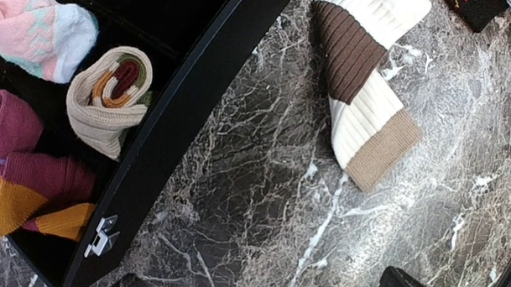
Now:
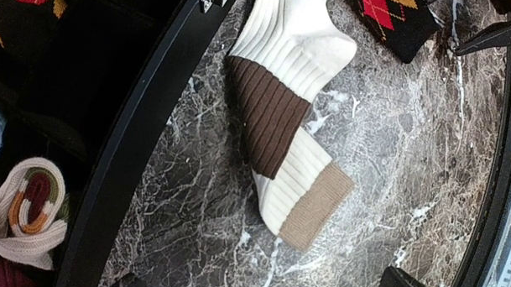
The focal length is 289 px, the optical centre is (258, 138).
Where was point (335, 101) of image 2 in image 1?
[409, 55]
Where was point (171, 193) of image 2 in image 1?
[247, 116]
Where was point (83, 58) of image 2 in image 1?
out of view
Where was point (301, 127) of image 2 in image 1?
[377, 72]
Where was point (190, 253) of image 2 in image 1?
[256, 178]
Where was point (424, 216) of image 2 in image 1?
[485, 187]
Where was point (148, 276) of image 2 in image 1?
[207, 197]
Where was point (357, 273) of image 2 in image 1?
[414, 232]
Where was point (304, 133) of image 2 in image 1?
[379, 77]
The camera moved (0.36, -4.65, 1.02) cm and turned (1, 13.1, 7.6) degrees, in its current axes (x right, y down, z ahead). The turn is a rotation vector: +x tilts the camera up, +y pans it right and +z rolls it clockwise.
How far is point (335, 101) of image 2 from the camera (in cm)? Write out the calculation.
Same point in image 1: (409, 55)
Lens distortion: too large to triangulate
Depth: about 21.2 cm
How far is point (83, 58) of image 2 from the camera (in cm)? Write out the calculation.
Same point in image 1: out of view, so can't triangulate
Depth: about 16.5 cm
